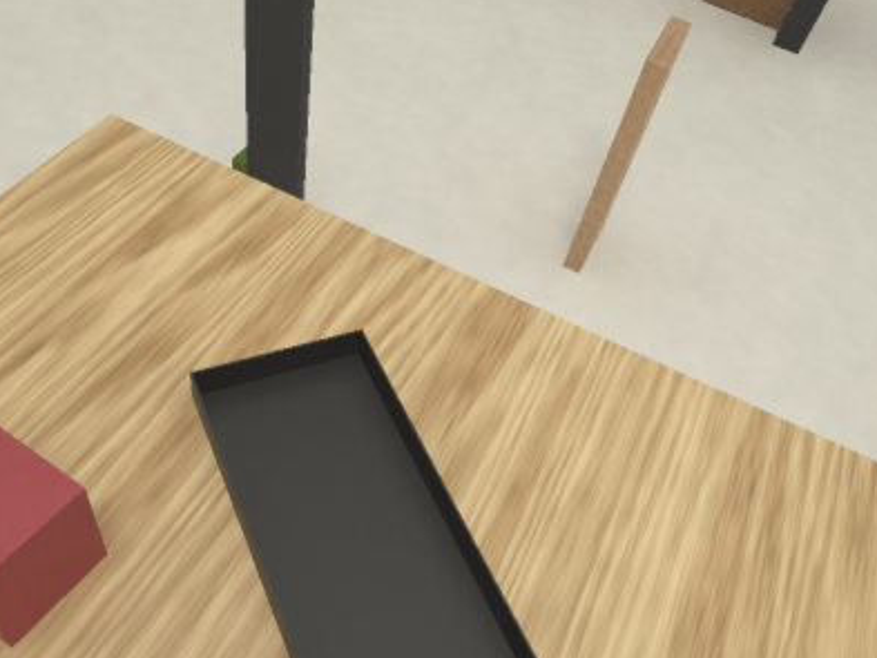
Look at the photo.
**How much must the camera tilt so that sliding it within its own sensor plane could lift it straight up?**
48°

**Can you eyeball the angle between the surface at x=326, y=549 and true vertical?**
90°

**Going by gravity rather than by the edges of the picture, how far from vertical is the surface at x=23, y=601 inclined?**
0°

